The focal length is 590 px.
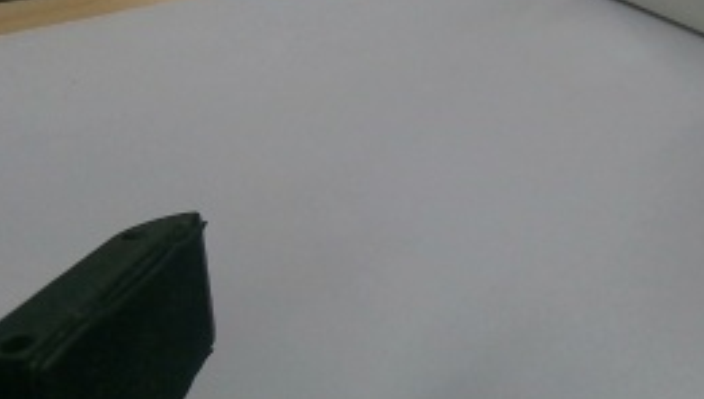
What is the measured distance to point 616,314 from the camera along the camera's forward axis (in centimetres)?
19.6

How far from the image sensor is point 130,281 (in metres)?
0.075

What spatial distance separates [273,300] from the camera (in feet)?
0.664

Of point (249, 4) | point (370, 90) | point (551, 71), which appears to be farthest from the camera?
point (249, 4)

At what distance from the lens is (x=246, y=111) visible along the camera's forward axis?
0.951ft

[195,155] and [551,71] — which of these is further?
[551,71]

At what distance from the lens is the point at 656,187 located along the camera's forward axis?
0.250 m

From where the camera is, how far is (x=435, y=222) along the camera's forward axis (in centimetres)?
23.2

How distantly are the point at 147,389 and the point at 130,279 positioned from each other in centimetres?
1.5

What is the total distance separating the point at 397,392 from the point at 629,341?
0.081m

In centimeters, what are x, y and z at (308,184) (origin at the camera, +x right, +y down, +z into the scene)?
(-1.7, -0.6, 24.9)

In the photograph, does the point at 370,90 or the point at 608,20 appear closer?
the point at 370,90

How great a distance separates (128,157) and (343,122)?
0.096m

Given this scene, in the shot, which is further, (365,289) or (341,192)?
(341,192)

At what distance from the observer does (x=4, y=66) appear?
0.317m

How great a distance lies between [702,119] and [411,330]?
0.703 feet

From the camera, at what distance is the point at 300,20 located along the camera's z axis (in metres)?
0.370

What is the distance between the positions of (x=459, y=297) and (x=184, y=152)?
0.452 feet

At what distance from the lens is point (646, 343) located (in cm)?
18.7

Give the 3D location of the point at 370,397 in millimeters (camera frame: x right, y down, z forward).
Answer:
(6, 59, 174)

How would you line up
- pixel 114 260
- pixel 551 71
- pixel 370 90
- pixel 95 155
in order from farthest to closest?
1. pixel 551 71
2. pixel 370 90
3. pixel 95 155
4. pixel 114 260

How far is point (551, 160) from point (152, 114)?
7.40 inches

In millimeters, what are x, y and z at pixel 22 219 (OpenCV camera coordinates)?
(-121, 7, 232)
